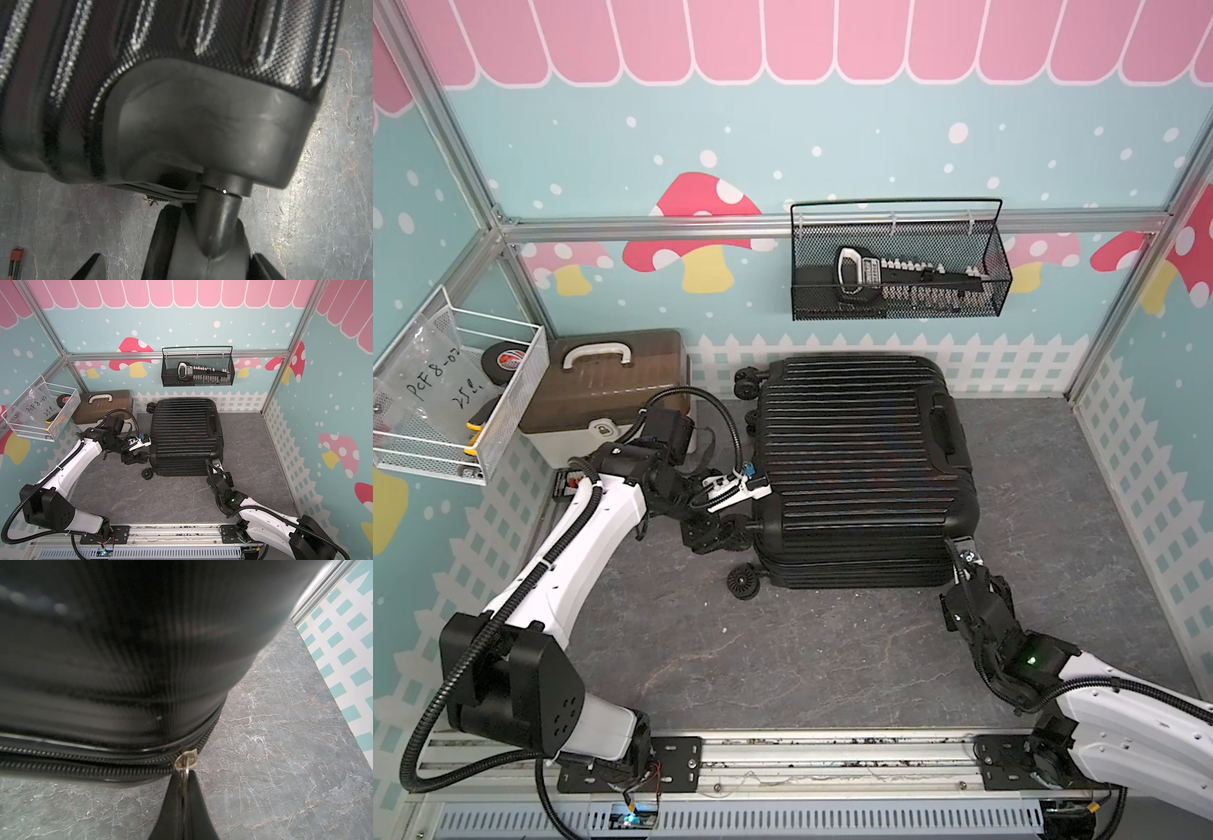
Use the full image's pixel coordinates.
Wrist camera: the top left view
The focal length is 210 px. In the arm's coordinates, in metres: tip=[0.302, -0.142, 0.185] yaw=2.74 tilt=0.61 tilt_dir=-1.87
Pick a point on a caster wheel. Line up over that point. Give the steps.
Caster wheel: at (207, 277)
Spot straight below the gripper: (175, 267)
Gap right in the picture ≈ 0.014 m
Gap up in the picture ≈ 0.004 m
Picture right, in the arm's axes = (cos(yaw), sin(yaw)) = (cos(2.74), sin(2.74)) = (-0.920, 0.391)
Picture up, in the arm's axes = (-sin(yaw), cos(yaw)) = (-0.391, -0.920)
Move = gap right * picture right + gap up * picture up = 0.014 * (-0.920, 0.391) + 0.004 * (-0.391, -0.920) = (-0.014, 0.002) m
Goal = tip + move = (0.302, -0.142) + (-0.014, 0.002) = (0.288, -0.140) m
Distance to move = sqrt((-0.014)^2 + 0.002^2) = 0.014 m
Lined up already (within 0.02 m)? 0.014 < 0.02, so yes
